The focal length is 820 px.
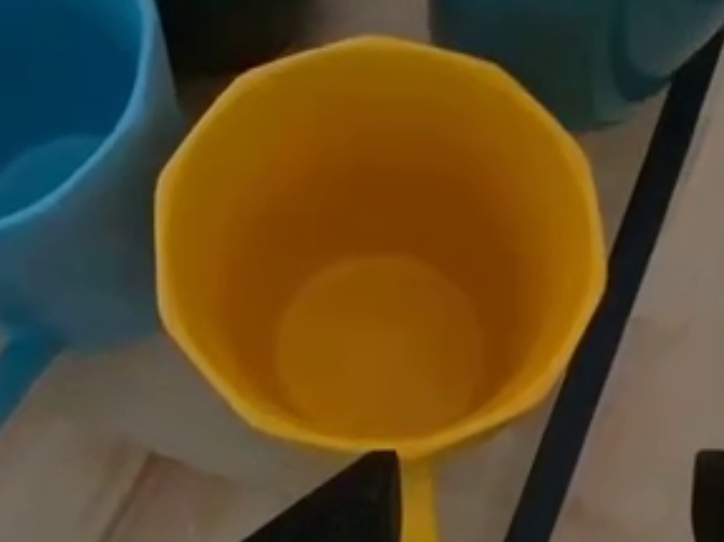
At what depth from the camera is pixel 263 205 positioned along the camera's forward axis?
0.198m

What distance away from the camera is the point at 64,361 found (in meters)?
0.256

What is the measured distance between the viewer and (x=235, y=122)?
0.567 ft

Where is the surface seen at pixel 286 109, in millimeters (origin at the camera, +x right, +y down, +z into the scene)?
(-15, -34, 180)

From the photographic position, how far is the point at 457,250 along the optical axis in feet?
0.746

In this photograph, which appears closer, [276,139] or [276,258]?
[276,139]

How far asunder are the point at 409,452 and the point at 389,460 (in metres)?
0.047

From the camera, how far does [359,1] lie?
30.1 cm

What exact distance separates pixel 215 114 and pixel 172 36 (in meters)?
0.122

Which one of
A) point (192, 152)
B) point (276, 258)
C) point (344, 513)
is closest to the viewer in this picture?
point (344, 513)

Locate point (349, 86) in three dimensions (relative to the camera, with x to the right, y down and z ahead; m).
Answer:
(-0.002, -0.039, 0.182)

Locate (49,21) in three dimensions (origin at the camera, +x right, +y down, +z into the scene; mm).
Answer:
(-74, -60, 217)

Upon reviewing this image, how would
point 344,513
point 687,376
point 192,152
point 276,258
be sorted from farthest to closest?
point 687,376, point 276,258, point 192,152, point 344,513

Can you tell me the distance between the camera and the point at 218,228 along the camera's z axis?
0.184m

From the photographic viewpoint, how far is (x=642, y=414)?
397 millimetres

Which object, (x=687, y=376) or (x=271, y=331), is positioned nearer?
(x=271, y=331)

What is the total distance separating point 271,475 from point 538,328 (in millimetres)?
102

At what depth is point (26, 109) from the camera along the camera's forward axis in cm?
24.1

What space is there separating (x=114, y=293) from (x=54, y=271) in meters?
0.026

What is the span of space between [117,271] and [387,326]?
0.077 m

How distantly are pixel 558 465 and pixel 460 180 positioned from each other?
9.7cm

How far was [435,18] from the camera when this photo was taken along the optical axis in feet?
0.853
